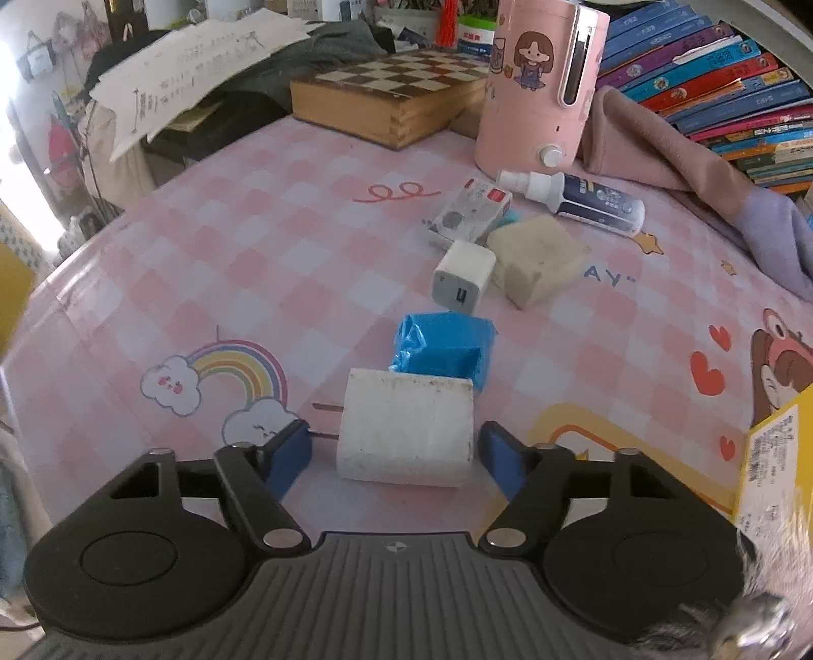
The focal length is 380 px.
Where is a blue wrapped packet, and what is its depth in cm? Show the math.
Position in the image: (442, 348)
Edges: (395, 334), (490, 357)
Apparent size = √((490 − 395)² + (357 − 334)²) = 98 px
True size ≈ 4.4 cm
Depth = focal length × true size ÷ apparent size = 380 × 4.4 ÷ 98 = 17.1 cm
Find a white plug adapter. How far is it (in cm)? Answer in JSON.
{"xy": [407, 427], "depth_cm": 12.5}
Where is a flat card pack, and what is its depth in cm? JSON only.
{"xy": [470, 208], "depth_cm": 22.2}
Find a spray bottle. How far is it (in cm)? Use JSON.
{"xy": [580, 196], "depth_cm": 23.6}
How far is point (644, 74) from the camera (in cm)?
31.9
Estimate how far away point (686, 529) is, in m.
0.05
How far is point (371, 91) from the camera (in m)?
0.28
